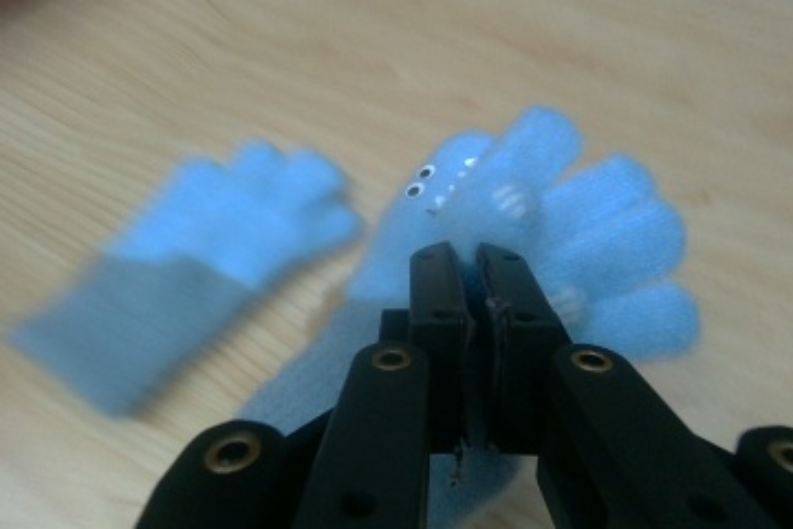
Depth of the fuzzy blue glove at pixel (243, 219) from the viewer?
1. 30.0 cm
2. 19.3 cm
2.
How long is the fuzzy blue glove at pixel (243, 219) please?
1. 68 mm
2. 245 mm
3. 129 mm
3.
